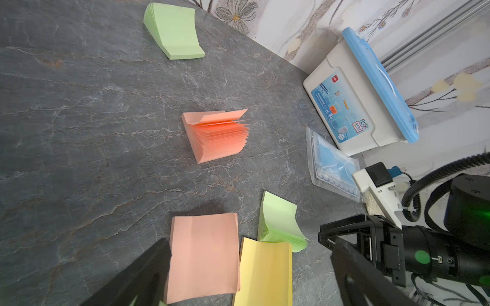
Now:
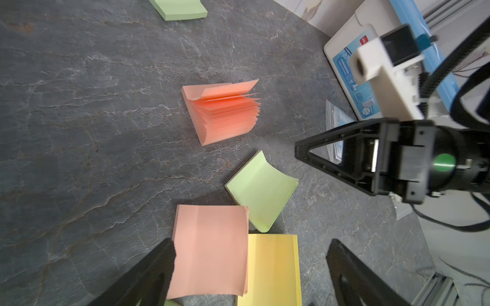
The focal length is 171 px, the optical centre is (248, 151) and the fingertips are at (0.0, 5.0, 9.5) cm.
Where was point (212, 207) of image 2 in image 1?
[205, 216]
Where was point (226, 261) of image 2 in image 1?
[220, 264]
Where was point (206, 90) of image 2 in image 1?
[204, 117]
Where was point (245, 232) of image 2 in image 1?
[236, 237]
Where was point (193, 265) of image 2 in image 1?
[189, 271]
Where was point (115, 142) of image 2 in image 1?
[123, 158]
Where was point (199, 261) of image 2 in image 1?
[195, 266]
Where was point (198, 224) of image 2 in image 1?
[193, 232]
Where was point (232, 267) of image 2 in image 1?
[225, 269]
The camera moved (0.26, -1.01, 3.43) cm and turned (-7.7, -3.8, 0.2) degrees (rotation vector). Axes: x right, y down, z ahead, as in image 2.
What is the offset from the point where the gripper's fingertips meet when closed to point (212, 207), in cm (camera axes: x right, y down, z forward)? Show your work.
Match in image 1: (205, 216)
Lens distortion: small
Corrected for the turn = (205, 216) rotated by (7.7, 3.8, -0.2) degrees = (219, 190)
Parallax in y = 190 − 207 = -17 px
Pixels from centre = 190 − 151 = 39 px
Depth = (focal length × move down − pixels from centre × move ahead) / parallax = (171 × (-1.01) − 39 × 3.43) / (-17) = (-172.71 − 133.77) / (-17) = -306.48 / (-17) = 18.0 cm
Right of the camera ≈ -3.8 cm
Down from the camera ≈ 5.5 cm
From the fingertips = (right, down, depth) − fingertips = (-3.8, 5.5, 18.0) − (0.0, 5.0, 9.5) = (-3.8, 0.5, 8.5) cm
If I closed now, would that point be between the fingertips? no
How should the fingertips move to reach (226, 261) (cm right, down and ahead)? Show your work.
Match in image 1: (220, 264)
Lens distortion: small
Corrected for the turn = (220, 264) rotated by (7.7, 3.8, -0.2) degrees = (233, 233)
Parallax in y = 233 − 261 = -28 px
Pixels from centre = 233 − 151 = 82 px
Depth = (focal length × move down − pixels from centre × move ahead) / parallax = (171 × (-1.01) − 82 × 3.43) / (-28) = (-172.71 − 281.26) / (-28) = -453.97 / (-28) = 16.2 cm
Right of the camera ≈ -2.1 cm
Down from the camera ≈ 9.8 cm
From the fingertips = (right, down, depth) − fingertips = (-2.1, 9.8, 16.2) − (0.0, 5.0, 9.5) = (-2.1, 4.8, 6.7) cm
If I closed now, would that point be between the fingertips? no
